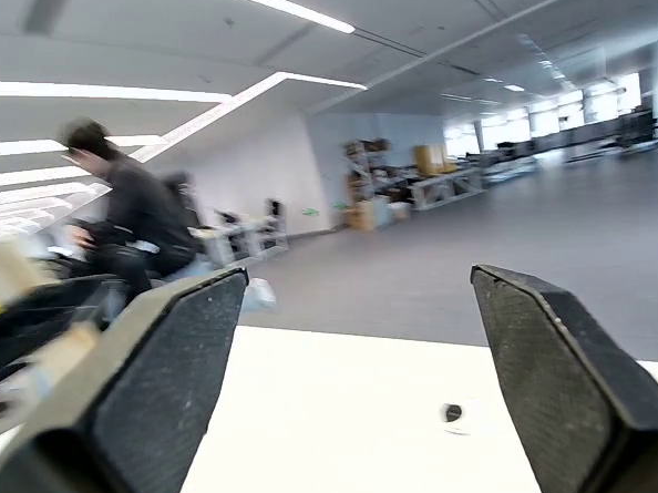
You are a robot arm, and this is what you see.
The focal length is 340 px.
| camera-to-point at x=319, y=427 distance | 40.0cm |
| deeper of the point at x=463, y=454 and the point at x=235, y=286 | The point at x=463, y=454 |
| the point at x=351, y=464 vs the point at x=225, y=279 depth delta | 24.4cm |
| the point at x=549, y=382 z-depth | 6.0cm |
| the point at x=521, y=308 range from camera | 7.0cm |
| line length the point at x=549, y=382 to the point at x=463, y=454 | 31.1cm |
